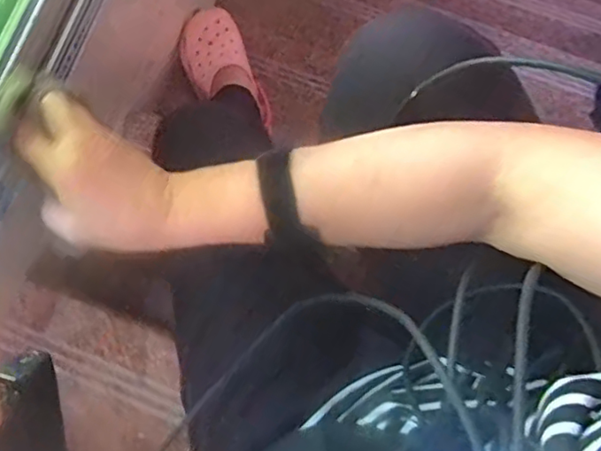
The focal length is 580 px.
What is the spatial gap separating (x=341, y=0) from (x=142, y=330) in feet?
2.926

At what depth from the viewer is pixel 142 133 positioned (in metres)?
0.751

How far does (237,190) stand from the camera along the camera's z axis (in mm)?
383

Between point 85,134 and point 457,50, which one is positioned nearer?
point 85,134

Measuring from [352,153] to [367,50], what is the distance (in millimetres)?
147

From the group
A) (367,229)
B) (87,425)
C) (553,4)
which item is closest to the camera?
(367,229)

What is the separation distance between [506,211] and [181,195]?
197mm

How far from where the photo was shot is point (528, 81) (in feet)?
4.204

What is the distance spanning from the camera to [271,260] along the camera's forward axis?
1.615 feet

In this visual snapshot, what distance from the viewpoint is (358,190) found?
1.181 feet

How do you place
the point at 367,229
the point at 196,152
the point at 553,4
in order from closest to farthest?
the point at 367,229 < the point at 196,152 < the point at 553,4

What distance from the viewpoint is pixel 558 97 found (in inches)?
50.89

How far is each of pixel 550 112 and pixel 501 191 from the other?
106.0 centimetres

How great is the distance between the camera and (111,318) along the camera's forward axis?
586mm

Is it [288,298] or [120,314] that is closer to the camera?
[288,298]

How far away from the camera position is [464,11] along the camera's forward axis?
4.843 ft

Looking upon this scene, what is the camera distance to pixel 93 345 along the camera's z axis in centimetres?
57.5

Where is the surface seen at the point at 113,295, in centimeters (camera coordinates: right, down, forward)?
(-19.6, 7.3, 59.0)

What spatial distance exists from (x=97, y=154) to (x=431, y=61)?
260 millimetres

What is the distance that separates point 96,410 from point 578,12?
1.501 metres

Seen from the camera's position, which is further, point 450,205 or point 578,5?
point 578,5

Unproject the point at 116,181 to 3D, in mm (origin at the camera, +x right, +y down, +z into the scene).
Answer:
(-127, -30, 384)

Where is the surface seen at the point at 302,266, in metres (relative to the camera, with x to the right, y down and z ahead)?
(-0.001, 0.033, 0.489)
